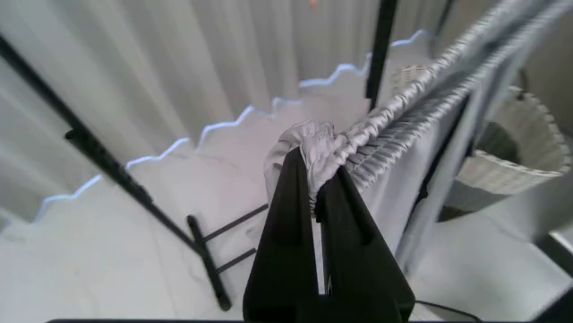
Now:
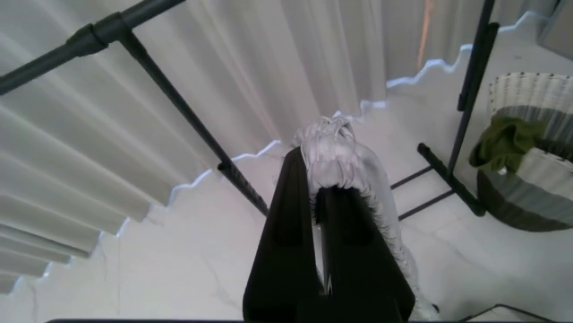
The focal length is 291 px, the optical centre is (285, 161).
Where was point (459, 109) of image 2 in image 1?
[366, 94]
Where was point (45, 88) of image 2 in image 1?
out of view
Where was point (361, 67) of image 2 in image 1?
[273, 63]
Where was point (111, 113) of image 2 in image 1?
out of view
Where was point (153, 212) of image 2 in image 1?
[12, 229]
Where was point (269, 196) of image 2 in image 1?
[170, 202]
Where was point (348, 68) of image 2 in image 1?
[259, 61]
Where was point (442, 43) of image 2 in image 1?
[352, 49]
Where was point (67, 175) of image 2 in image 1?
out of view
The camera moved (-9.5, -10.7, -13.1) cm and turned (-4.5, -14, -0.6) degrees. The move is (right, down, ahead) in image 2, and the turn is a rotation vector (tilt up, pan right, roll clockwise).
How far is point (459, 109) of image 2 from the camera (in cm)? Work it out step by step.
Same point in image 1: (366, 94)
Lens distortion: small
Without the rotation = (366, 94) rotated by (4.5, 14, 0.6) degrees = (454, 62)
Disparity in y = 62 - 109 = -47 px
Pixels from centre = 62 - 161 = -99 px
Depth = (focal length × move down - pixels from centre × move ahead) / disparity = (291 × (-10.7) - (-99) × (-13.1)) / (-47) = (-3113.7 - 1296.9) / (-47) = -4410.6 / (-47) = 93.8 cm
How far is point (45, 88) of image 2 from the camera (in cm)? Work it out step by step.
Same point in image 1: out of view, so can't triangulate
Estimated depth ≈ 102.7 cm
